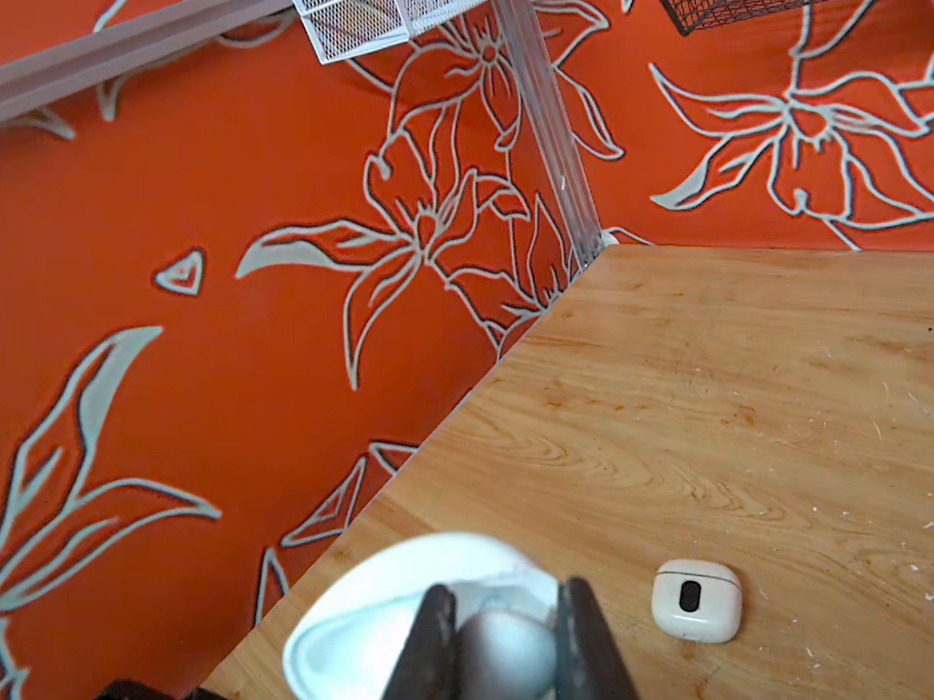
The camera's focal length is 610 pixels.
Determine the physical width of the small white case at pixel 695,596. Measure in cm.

Approx. 5.2 centimetres

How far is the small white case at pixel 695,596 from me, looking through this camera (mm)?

Approx. 373 millimetres

